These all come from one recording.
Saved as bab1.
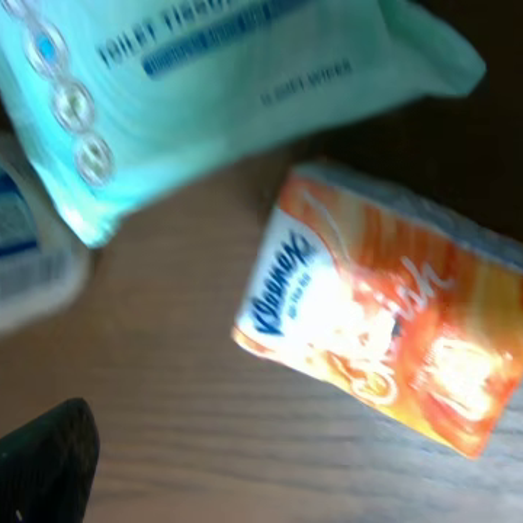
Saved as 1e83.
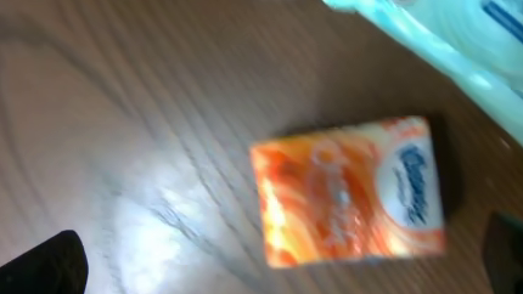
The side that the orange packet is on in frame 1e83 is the right.
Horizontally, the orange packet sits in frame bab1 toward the right.
